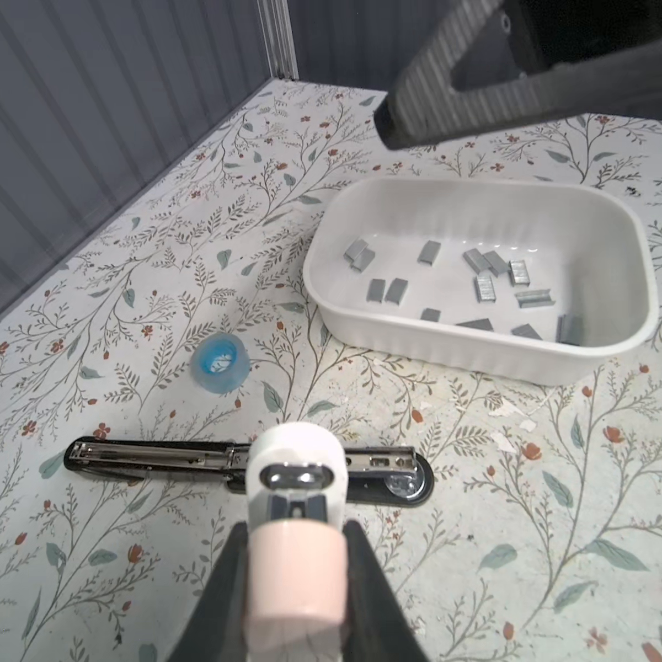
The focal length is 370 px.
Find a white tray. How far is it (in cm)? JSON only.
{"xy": [479, 358], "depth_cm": 28.2}
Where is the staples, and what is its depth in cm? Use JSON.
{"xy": [494, 263], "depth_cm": 35.7}
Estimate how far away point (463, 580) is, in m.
0.23
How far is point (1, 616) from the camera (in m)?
0.27
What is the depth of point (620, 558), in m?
0.23
